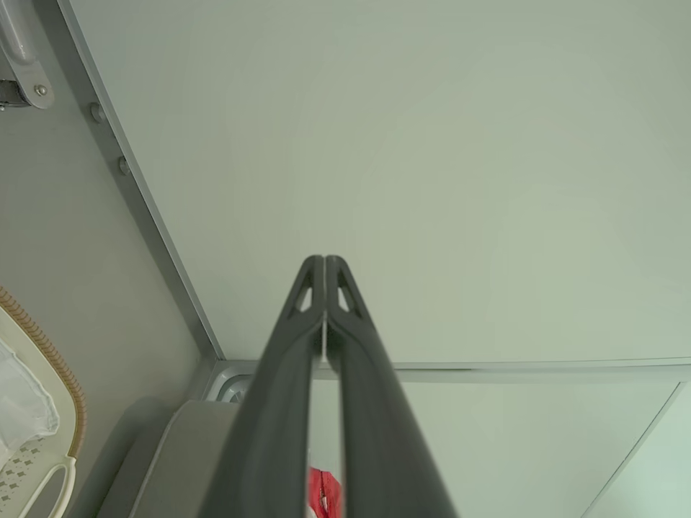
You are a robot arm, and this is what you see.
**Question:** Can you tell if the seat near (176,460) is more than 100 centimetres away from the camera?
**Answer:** no

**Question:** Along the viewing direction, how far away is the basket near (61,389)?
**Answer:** It's roughly 38.0 centimetres from the lens.

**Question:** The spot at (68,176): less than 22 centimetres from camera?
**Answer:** no

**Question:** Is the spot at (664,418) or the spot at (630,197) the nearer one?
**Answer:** Looks like the spot at (630,197).

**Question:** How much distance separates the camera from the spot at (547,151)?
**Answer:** Approximately 54.9 centimetres.

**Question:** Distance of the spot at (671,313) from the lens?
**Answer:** 70.3 centimetres, roughly.

